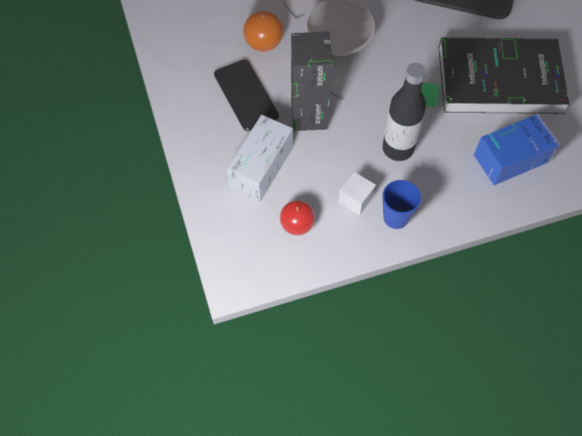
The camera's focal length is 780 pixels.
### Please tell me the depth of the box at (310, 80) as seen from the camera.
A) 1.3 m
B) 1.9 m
A) 1.3 m

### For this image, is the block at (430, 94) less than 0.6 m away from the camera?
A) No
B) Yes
A) No

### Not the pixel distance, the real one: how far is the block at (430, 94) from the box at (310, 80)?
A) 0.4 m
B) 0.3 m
B) 0.3 m

